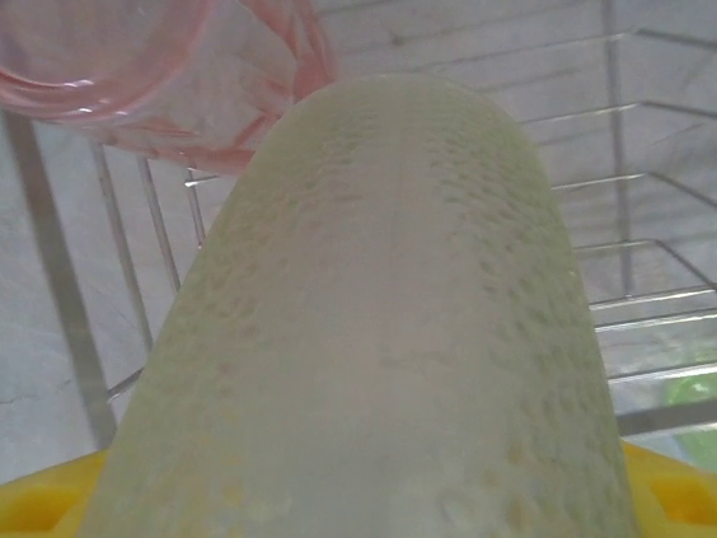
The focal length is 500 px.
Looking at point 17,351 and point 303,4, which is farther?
point 17,351

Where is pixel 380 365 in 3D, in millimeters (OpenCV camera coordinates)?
(2, 11, 56)

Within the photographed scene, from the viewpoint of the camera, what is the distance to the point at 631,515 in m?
0.059

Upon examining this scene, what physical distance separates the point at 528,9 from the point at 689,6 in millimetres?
74

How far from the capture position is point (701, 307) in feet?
0.856

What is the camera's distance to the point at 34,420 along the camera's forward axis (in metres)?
0.281

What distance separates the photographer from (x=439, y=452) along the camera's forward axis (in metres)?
0.052

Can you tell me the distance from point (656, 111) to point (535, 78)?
0.201 feet

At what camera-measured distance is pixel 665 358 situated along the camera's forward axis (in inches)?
10.50

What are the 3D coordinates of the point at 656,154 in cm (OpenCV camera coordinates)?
(14.7, -5.6, 24.6)

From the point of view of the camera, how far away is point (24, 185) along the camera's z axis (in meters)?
0.255

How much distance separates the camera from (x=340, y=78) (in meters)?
0.242

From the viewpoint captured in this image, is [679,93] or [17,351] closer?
[679,93]

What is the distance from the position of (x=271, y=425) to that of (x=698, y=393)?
29.5 cm

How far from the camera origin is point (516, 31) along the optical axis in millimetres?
236

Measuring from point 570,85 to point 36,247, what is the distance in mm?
285

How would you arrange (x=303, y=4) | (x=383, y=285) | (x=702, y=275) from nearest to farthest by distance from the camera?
(x=383, y=285) → (x=303, y=4) → (x=702, y=275)

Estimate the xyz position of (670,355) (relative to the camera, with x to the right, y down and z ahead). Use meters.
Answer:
(0.167, 0.046, 0.266)

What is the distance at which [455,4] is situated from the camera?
0.770 feet

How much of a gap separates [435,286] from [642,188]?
0.232 metres

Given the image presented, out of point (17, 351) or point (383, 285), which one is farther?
point (17, 351)

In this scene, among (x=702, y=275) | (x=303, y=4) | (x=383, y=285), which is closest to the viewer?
(x=383, y=285)
